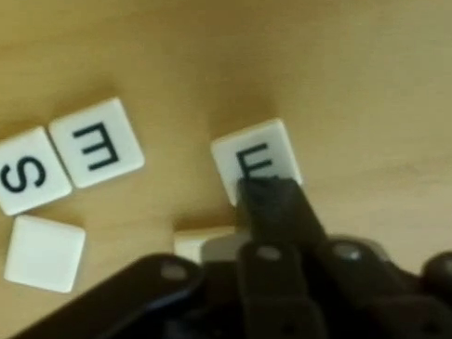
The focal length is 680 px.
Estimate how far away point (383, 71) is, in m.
0.164
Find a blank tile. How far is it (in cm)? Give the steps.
Position in the image: (46, 254)
Edge pixels: (8, 246), (80, 262)
Apparent size = √((80 − 8)² + (262 − 246)²) = 74 px
Real size ≈ 1.9 cm
Depth = focal length × real size / apparent size = 680 × 1.9 / 74 = 17.5 cm
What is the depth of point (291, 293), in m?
0.112
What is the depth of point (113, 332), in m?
0.104
